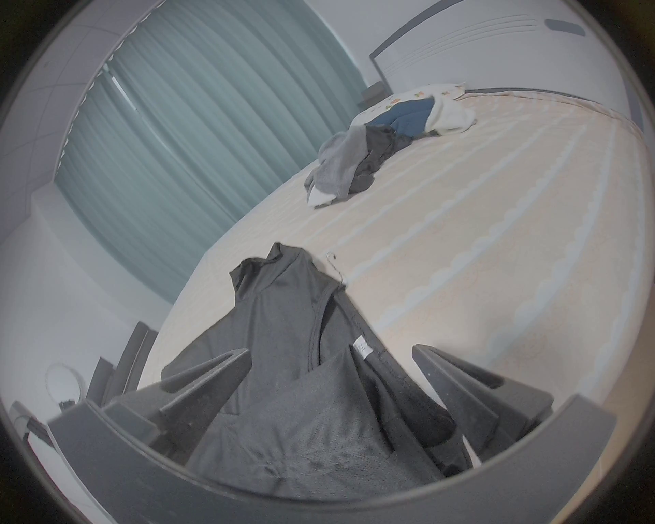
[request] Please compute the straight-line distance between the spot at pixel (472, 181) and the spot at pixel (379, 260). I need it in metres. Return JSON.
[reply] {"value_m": 0.184}
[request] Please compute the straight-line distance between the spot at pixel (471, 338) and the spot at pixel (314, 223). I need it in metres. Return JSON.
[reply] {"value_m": 0.339}
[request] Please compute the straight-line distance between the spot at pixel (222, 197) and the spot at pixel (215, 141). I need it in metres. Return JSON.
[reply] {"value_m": 0.508}
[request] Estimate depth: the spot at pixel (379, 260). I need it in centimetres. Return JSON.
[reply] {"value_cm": 21.0}
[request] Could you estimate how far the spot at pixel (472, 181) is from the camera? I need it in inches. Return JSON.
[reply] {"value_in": 7.7}
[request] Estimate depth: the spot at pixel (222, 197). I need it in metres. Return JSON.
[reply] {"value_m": 1.456}
